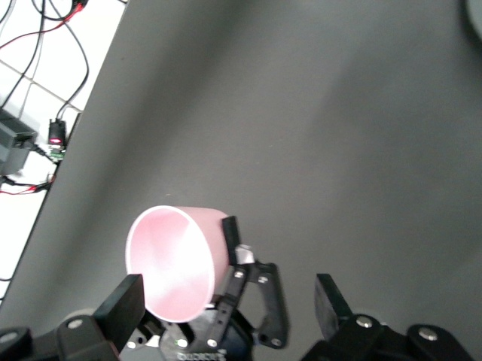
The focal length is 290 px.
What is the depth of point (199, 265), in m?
0.25
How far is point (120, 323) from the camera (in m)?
0.12
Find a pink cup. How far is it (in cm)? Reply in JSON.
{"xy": [176, 244], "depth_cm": 25.3}
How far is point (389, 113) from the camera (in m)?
0.53
